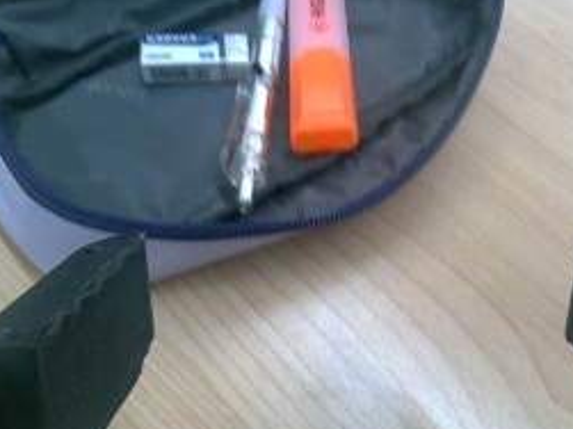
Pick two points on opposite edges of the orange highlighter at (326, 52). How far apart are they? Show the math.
Physical size ≈ 2.2 cm
Edge pixels: (291, 53), (348, 52)
Size in the image = √((348 - 291)² + (53 - 52)²) = 57 px
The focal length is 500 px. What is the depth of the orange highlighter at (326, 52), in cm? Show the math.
Distance = focal length · physical size / size in the image = 500 · 2.2 / 57 = 19.3 cm
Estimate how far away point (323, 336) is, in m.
0.158
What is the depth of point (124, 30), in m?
0.214
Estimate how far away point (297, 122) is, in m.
0.173
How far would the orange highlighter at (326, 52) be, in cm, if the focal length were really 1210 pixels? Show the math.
Distance = focal length · physical size / size in the image = 1210 · 2.2 / 57 = 46.7 cm
